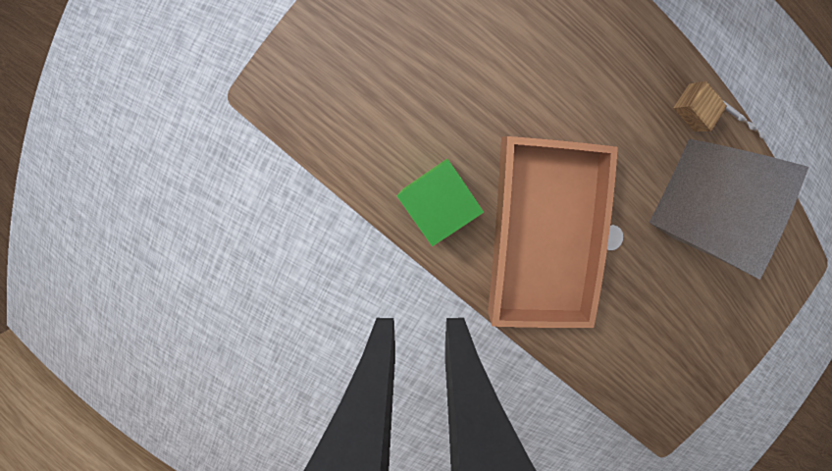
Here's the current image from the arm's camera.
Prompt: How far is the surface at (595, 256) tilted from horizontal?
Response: approximately 89 degrees

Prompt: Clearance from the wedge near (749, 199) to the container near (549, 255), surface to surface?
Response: approximately 50 mm

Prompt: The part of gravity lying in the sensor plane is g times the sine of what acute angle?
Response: approximately 13 degrees

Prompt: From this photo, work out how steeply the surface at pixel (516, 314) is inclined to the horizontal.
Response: approximately 90 degrees

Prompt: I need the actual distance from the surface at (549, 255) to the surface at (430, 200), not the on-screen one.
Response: approximately 113 mm

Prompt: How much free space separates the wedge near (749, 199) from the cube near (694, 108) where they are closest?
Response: approximately 8 mm

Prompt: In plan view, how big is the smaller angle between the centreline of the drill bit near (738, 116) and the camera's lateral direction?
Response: approximately 22 degrees

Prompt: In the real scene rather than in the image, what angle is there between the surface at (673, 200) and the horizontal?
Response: approximately 77 degrees

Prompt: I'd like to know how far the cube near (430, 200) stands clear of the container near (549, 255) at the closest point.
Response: approximately 15 mm

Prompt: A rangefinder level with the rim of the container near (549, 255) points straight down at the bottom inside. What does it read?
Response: approximately 24 mm

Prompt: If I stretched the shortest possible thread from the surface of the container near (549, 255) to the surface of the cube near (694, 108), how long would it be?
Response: approximately 76 mm

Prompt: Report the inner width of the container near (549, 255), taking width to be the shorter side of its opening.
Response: approximately 74 mm

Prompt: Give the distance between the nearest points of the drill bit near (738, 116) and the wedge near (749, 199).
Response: approximately 43 mm

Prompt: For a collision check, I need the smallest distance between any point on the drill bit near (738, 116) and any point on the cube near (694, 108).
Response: approximately 6 mm

